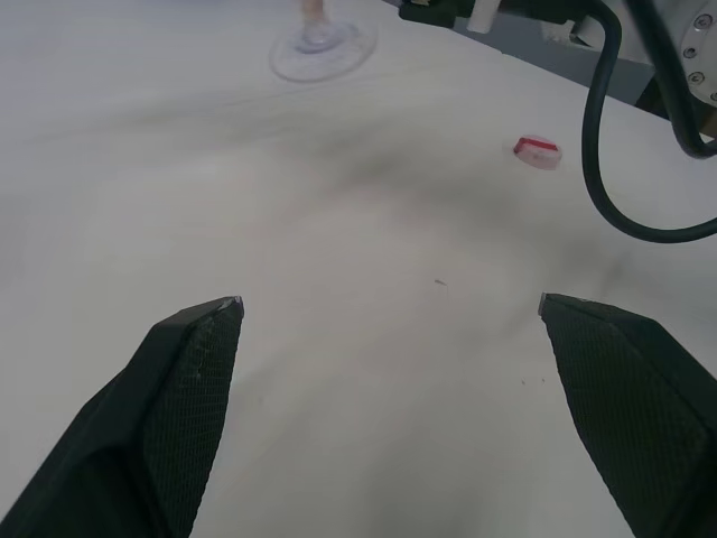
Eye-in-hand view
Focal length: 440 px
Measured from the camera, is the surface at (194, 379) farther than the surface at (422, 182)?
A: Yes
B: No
B

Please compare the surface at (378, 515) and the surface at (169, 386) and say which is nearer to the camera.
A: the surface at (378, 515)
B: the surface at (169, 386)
B

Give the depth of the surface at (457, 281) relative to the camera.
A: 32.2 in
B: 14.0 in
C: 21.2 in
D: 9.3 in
D

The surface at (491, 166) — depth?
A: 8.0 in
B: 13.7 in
B

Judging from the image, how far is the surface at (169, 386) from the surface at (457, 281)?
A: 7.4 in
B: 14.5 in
A

